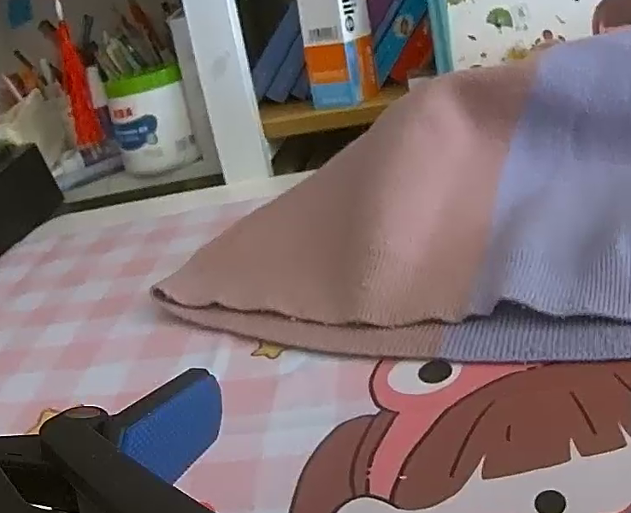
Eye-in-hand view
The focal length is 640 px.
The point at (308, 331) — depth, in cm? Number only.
29.3

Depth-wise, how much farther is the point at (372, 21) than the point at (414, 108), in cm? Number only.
19.3

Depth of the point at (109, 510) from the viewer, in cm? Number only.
7.6

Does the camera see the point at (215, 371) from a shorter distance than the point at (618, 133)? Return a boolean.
true

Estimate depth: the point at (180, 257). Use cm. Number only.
41.7

